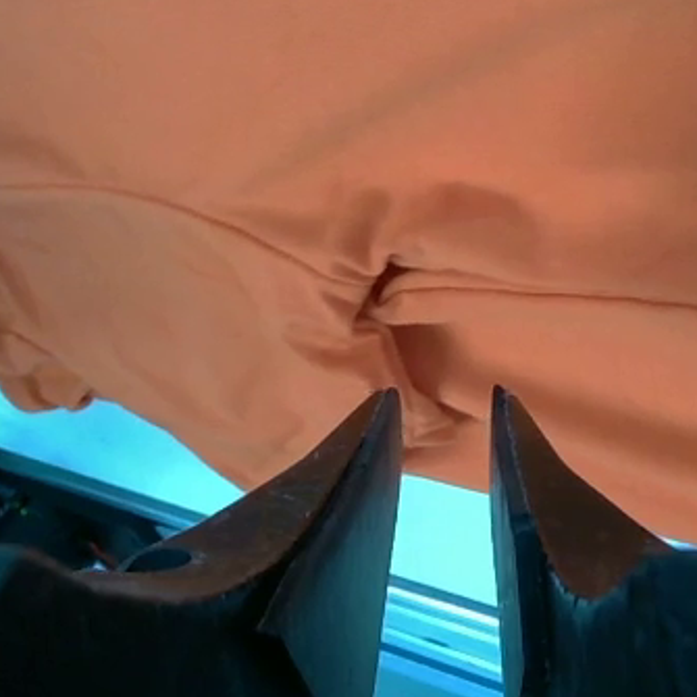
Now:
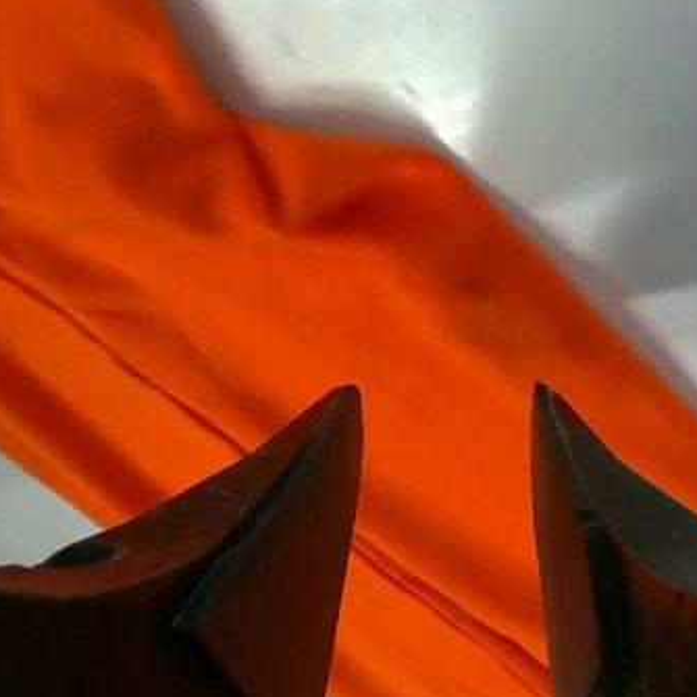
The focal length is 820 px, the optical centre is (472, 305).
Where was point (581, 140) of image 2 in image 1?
out of view
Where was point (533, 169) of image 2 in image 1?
out of view
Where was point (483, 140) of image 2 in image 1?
out of view
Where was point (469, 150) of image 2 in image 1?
out of view
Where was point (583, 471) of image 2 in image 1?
on the gripper
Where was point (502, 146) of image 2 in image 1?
out of view
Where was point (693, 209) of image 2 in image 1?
out of view
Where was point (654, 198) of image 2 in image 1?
out of view
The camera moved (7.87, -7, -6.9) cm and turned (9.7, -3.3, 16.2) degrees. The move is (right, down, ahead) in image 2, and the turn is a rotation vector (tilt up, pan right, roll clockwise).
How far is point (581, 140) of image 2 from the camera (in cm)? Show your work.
Match in image 1: out of view, so can't triangulate
Depth ≈ 14.1 cm
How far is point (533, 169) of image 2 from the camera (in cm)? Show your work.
Match in image 1: out of view, so can't triangulate
Depth ≈ 14.7 cm
